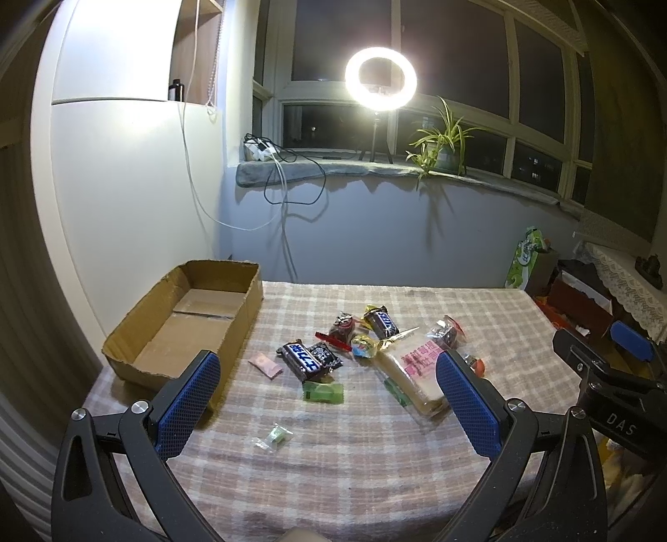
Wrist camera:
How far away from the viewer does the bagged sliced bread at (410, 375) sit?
0.247 m

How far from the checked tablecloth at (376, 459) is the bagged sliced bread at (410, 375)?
0.096 m

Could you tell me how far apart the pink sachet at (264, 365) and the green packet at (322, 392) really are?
0.082 m

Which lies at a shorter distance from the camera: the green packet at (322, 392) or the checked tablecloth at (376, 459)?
The checked tablecloth

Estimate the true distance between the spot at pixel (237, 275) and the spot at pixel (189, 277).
0.097 m

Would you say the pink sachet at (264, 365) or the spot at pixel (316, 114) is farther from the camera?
The spot at pixel (316, 114)

